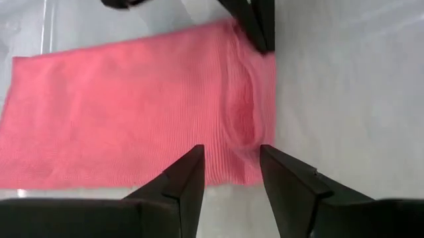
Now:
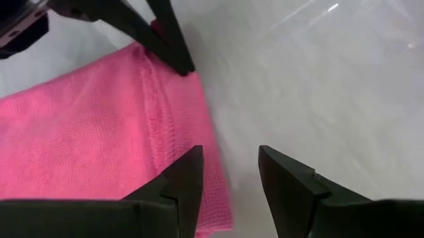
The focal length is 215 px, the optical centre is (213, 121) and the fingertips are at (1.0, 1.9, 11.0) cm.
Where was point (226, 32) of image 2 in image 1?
[308, 19]
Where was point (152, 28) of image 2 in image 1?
[254, 8]
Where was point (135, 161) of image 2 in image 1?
[207, 115]
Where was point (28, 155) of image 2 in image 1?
[128, 90]
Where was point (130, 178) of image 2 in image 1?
[201, 125]
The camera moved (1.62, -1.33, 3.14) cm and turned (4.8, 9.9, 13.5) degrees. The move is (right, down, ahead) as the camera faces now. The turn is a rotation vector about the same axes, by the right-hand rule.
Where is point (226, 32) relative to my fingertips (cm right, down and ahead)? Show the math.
Match in image 1: (308, 19)
Lens distortion: small
Corrected for the turn = (308, 19) rotated by (-4.8, -9.9, -13.5) degrees = (242, 31)
Parallax in x = 242 - 226 = 16 px
Pixels from centre = 242 - 213 = 29 px
Depth = (focal length * move right - pixels from centre * move ahead) / parallax = (215 * 1.62 - 29 * 3.14) / 16 = (348.3 - 91.06) / 16 = 257.24 / 16 = 16.1 cm
Right of the camera = (x - centre x) * depth / focal length = (226 - 213) * 16.1 / 215 = 1.0 cm
Down from the camera = (y - centre y) * depth / focal length = (32 - 121) * 16.1 / 215 = -6.7 cm
Offset = (right, down, depth) - fingertips = (1.0, -6.7, 16.1) - (1.0, 1.9, 11.0) = (0.0, -8.6, 5.1) cm
Between the fingers? no
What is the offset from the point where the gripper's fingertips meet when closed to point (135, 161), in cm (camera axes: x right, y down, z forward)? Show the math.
Match in image 1: (207, 115)
Lens distortion: small
Corrected for the turn = (207, 115) rotated by (-4.8, -9.9, -13.5) degrees = (170, 139)
Parallax in x = 170 - 135 = 35 px
Pixels from centre = 170 - 213 = -43 px
Depth = (focal length * move right - pixels from centre * move ahead) / parallax = (215 * 1.62 - (-43) * 3.14) / 35 = (348.3 - (-135.02)) / 35 = 483.32 / 35 = 13.8 cm
Right of the camera = (x - centre x) * depth / focal length = (135 - 213) * 13.8 / 215 = -5.0 cm
Down from the camera = (y - centre y) * depth / focal length = (161 - 121) * 13.8 / 215 = 2.6 cm
Offset = (right, down, depth) - fingertips = (-5.0, 2.6, 13.8) - (1.0, 1.9, 11.0) = (-6.0, 0.7, 2.8) cm
Between the fingers? no
